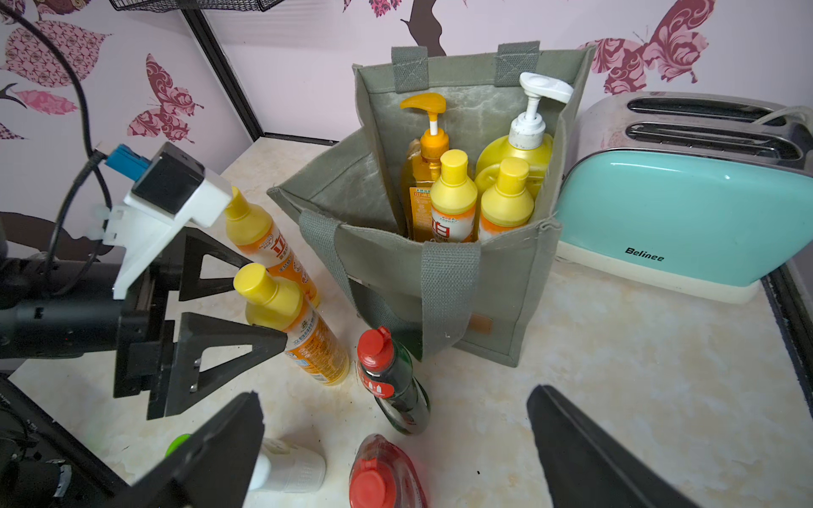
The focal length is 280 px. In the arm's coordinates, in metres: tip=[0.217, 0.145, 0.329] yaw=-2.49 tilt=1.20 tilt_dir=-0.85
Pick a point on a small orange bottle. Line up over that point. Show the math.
Small orange bottle: pixel (286, 317)
Going straight down, the gripper lands at: (438, 486)
Error right in the picture ~ -0.124 m
Error up in the picture ~ 0.103 m
Picture right, in the arm's axes = (cos(yaw), sin(yaw)) = (cos(-2.49), sin(-2.49)) = (-0.795, -0.606)
Picture up, in the arm's axes = (-sin(yaw), cos(yaw)) = (0.606, -0.795)
Move = error right * picture right + error up * picture up = -0.124 * (-0.795, -0.606) + 0.103 * (0.606, -0.795) = (0.161, -0.007) m
New position = tip + move = (0.217, 0.145) + (0.161, -0.007) = (0.378, 0.138) m
Length of the move = sqrt(0.161**2 + (-0.007)**2) = 0.161 m
Lined up before moving (within 0.02 m)? 0.161 >= 0.02, so no
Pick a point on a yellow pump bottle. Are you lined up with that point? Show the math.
Yellow pump bottle: pixel (519, 149)
Going straight down, the gripper lands at: (438, 486)
Error right in the picture ~ 0.124 m
Error up in the picture ~ 0.265 m
Picture right, in the arm's axes = (cos(yaw), sin(yaw)) = (cos(-2.49), sin(-2.49)) = (-0.795, -0.606)
Picture up, in the arm's axes = (-sin(yaw), cos(yaw)) = (0.606, -0.795)
Move = error right * picture right + error up * picture up = 0.124 * (-0.795, -0.606) + 0.265 * (0.606, -0.795) = (0.062, -0.286) m
New position = tip + move = (0.217, 0.145) + (0.062, -0.286) = (0.279, -0.141) m
Length of the move = sqrt(0.062**2 + (-0.286)**2) = 0.293 m
Lined up (within 0.02 m)? 0.293 >= 0.02, so no
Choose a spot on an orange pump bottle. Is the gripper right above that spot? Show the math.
Orange pump bottle: pixel (424, 167)
Going straight down, the gripper lands at: (438, 486)
Error right in the picture ~ 0.017 m (as if seen from straight overhead; perspective puts the point's pixel left of the landing spot)
Error up in the picture ~ 0.295 m
Picture right, in the arm's axes = (cos(yaw), sin(yaw)) = (cos(-2.49), sin(-2.49)) = (-0.795, -0.606)
Picture up, in the arm's axes = (-sin(yaw), cos(yaw)) = (0.606, -0.795)
Move = error right * picture right + error up * picture up = 0.017 * (-0.795, -0.606) + 0.295 * (0.606, -0.795) = (0.165, -0.245) m
New position = tip + move = (0.217, 0.145) + (0.165, -0.245) = (0.382, -0.100) m
Length of the move = sqrt(0.165**2 + (-0.245)**2) = 0.295 m
Lined up (within 0.02 m)? 0.295 >= 0.02, so no
